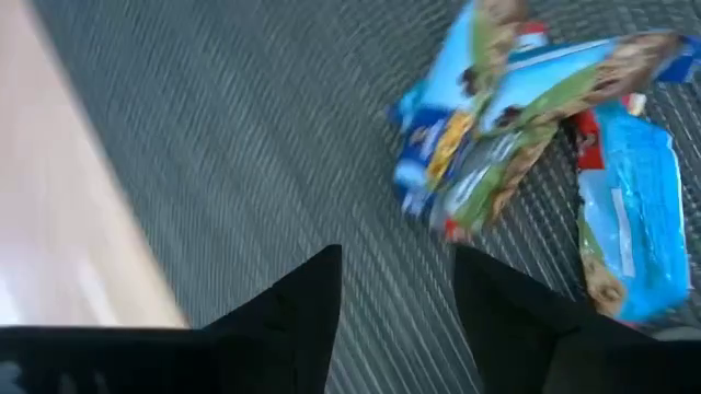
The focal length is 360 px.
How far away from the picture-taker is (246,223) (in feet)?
0.701

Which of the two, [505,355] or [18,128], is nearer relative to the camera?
[505,355]

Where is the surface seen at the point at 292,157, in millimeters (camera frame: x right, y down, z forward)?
(-36, -26, 212)

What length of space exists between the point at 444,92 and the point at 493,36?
37mm

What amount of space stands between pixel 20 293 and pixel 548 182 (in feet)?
1.087

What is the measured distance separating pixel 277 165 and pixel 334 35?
0.278 feet

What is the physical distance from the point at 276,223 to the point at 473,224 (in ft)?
0.367

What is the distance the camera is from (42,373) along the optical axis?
0.037m

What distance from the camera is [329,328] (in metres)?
0.086

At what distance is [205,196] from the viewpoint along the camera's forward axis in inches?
8.49

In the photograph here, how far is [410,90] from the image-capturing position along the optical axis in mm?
207

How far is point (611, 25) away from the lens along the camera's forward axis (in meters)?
0.198

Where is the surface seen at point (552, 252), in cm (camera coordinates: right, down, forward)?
(11.3, 2.9, 20.0)

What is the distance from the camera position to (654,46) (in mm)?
143

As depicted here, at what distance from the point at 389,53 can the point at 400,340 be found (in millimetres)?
169

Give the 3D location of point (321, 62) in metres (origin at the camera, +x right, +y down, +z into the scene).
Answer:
(-0.019, -0.082, 0.211)

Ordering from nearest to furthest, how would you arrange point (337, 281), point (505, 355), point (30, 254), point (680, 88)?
point (505, 355) < point (337, 281) < point (680, 88) < point (30, 254)

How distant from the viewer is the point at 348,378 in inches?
8.20

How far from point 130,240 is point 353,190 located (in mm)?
142

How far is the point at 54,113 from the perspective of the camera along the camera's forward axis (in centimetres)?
22.3

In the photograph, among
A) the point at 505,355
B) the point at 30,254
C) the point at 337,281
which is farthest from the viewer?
the point at 30,254

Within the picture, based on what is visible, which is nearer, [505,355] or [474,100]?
[505,355]
